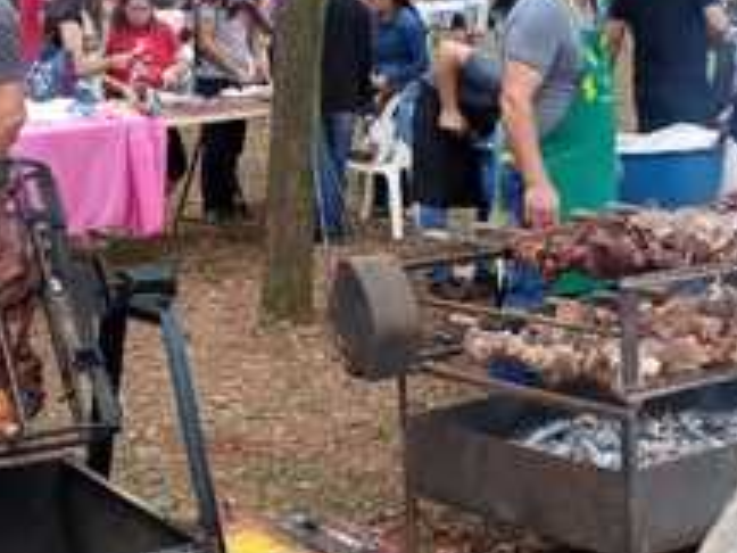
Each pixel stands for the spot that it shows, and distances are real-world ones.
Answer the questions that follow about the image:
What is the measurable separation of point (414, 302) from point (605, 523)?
81 centimetres

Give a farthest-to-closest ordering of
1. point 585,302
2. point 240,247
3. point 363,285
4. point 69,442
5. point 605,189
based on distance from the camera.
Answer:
1. point 240,247
2. point 605,189
3. point 585,302
4. point 363,285
5. point 69,442

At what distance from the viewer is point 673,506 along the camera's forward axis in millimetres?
4422

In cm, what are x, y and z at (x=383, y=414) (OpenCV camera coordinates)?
(6, 59, 679)

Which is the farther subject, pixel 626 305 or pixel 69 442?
pixel 626 305

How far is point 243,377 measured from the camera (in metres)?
7.42

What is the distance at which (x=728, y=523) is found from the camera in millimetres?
3772

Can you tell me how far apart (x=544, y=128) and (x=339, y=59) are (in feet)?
16.4

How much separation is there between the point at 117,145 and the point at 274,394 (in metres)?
2.87

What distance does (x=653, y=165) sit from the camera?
6715 mm

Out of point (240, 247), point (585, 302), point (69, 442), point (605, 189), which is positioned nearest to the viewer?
point (69, 442)

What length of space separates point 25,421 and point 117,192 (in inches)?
248

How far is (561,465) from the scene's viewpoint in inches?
175

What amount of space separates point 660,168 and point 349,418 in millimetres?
1669

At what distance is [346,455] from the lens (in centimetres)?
626

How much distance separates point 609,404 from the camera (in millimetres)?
4373

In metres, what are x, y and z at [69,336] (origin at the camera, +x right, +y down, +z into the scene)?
(-0.66, 0.13, 3.43)

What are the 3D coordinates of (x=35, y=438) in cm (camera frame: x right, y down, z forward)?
(-66, 32, 309)

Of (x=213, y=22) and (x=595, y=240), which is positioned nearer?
(x=595, y=240)

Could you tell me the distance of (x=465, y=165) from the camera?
30.4ft

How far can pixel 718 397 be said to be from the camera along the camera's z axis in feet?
17.9

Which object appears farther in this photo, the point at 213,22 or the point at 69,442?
the point at 213,22

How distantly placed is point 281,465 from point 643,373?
208cm
